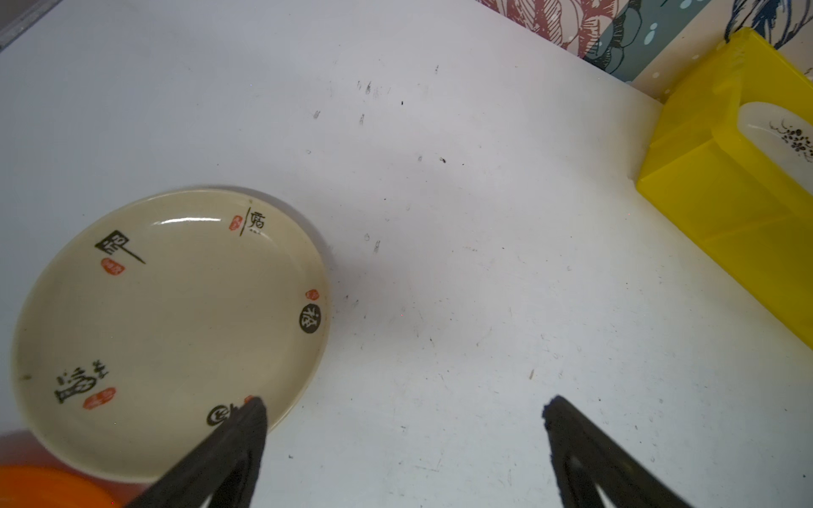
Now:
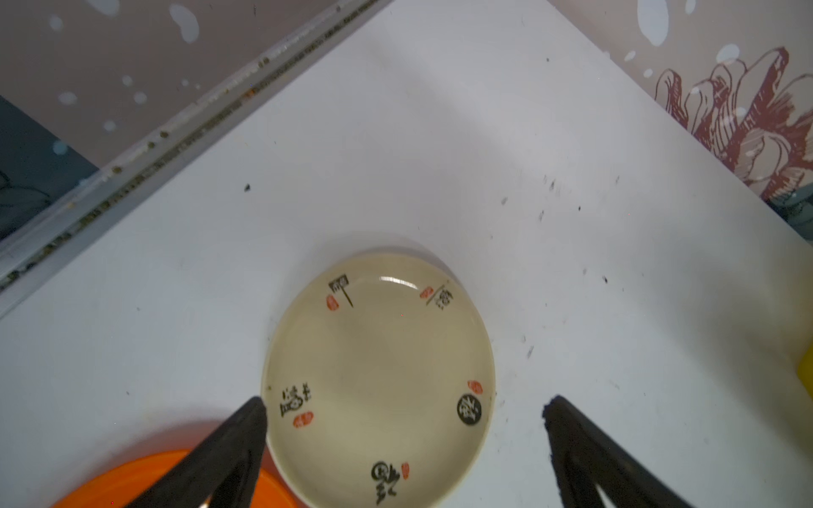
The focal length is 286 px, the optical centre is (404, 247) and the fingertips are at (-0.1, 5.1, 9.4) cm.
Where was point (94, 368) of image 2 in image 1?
out of view
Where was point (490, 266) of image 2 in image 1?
[314, 179]
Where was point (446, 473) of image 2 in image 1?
[293, 383]
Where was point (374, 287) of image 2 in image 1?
[167, 234]
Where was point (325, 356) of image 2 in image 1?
[118, 324]
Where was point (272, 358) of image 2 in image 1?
[21, 345]
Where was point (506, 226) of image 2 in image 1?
[324, 138]
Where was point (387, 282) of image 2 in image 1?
[182, 224]
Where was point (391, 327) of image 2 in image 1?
[205, 270]
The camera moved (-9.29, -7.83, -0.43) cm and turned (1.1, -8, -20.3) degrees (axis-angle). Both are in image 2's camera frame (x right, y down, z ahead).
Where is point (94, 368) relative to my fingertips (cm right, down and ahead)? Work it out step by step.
In image 1: out of view, so can't triangulate
Estimated depth ≈ 16.0 cm
Right of the camera ≈ -17.4 cm
Down from the camera ≈ 6.3 cm
From the fingertips = (right, down, depth) - fingertips = (-17.4, 6.3, 16.0) - (-0.1, 5.1, 9.4) = (-17.3, 1.2, 6.6) cm
Between the fingers? no
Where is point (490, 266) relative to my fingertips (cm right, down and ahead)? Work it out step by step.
In image 1: (314, 179)
Lens distortion: small
With the camera's turn undone = (314, 179) rotated by (-1.1, 8, 20.3) degrees = (383, 167)
Shift in x = 383 - 490 = -107 px
Pixels from centre = 383 - 404 = -21 px
Depth = (focal length * move right - pixels from centre * move ahead) / shift = (286 * (-9.29) - (-21) * (-0.43)) / (-107) = (-2656.94 - 9.03) / (-107) = -2665.97 / (-107) = 24.9 cm
Right of the camera ≈ 7.5 cm
Down from the camera ≈ 1.5 cm
From the fingertips = (right, down, depth) - fingertips = (7.5, 1.5, 24.9) - (-0.1, 5.1, 9.4) = (7.6, -3.6, 15.5) cm
Between the fingers? no
